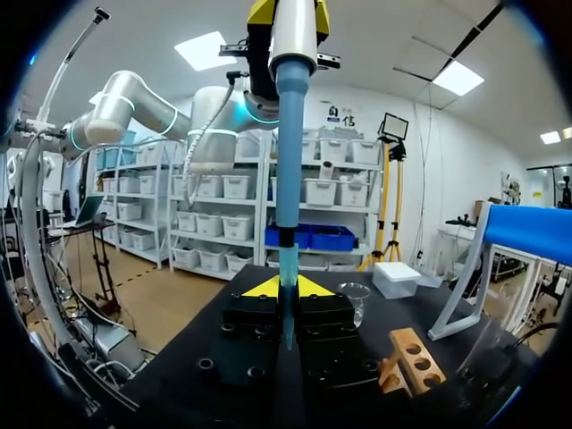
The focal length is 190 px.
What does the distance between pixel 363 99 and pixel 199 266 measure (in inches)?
120.00

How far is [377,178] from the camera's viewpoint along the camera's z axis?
2.011 meters

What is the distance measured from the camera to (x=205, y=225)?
1887 millimetres

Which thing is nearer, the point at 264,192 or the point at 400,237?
the point at 264,192

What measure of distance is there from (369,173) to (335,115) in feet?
2.931

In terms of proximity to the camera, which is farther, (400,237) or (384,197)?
(400,237)

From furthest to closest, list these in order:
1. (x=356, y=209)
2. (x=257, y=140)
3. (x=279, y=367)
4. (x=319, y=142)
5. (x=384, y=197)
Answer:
(x=257, y=140) > (x=319, y=142) > (x=356, y=209) > (x=384, y=197) > (x=279, y=367)

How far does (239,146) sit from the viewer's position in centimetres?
180.5

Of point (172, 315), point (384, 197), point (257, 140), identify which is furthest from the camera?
point (257, 140)

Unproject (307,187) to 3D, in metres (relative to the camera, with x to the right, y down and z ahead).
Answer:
(0.157, -0.197, 1.731)

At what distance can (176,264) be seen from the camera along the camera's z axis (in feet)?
6.400

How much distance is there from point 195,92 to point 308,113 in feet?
6.179

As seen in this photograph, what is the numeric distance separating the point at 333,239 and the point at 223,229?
3.889 feet

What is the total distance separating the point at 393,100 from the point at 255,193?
2353 mm

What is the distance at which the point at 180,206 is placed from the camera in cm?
240.6

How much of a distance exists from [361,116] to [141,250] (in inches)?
143.64

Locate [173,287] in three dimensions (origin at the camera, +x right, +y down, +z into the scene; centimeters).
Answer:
(-124.3, 84.4, 161.4)

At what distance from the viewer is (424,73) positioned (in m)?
1.392

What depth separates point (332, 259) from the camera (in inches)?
82.49

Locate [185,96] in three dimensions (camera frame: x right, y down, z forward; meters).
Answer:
(-1.759, -1.878, 2.410)

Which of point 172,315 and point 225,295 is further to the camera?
point 172,315

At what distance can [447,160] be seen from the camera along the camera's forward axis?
205.1 cm

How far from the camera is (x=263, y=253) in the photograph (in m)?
1.837
